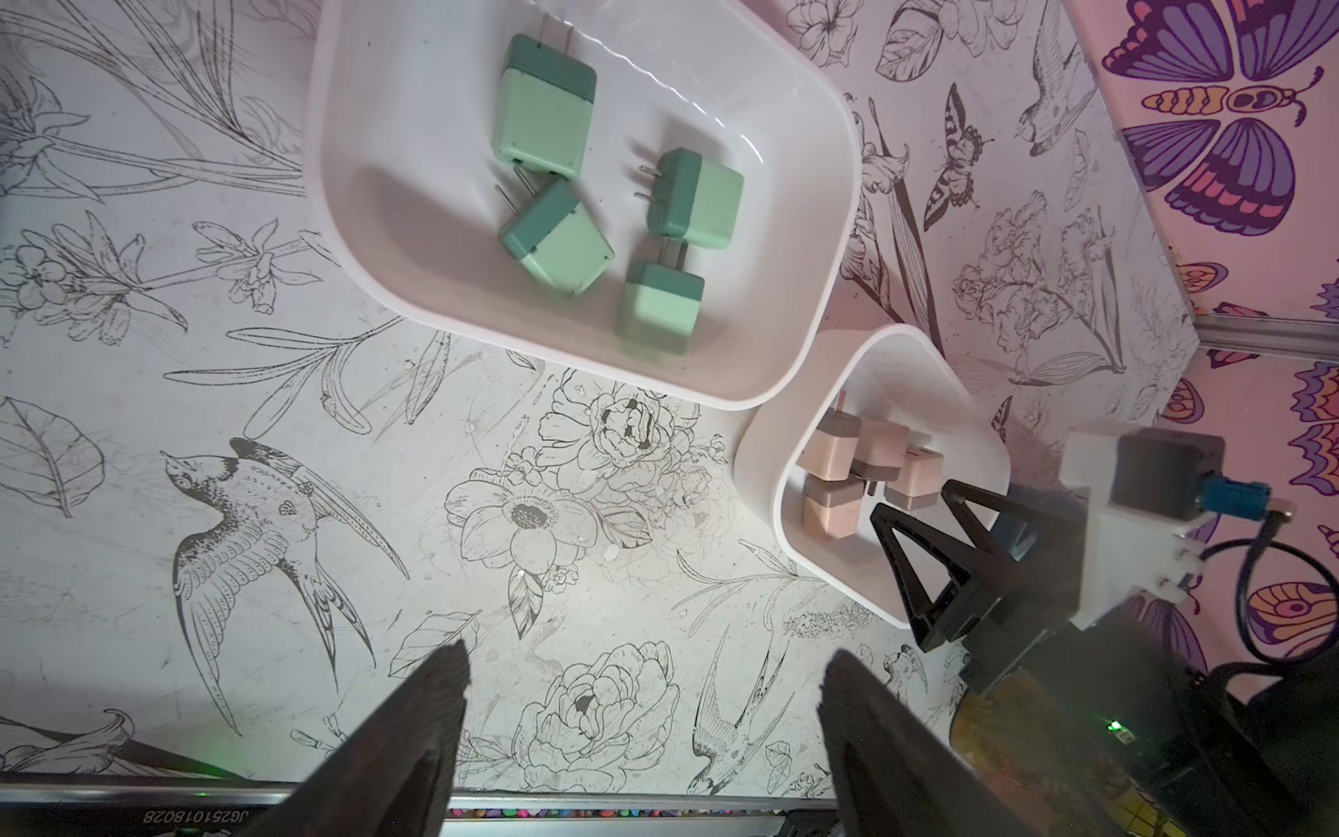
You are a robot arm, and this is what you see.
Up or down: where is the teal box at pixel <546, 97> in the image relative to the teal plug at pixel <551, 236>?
Up

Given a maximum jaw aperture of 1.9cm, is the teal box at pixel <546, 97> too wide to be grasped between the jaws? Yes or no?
Yes

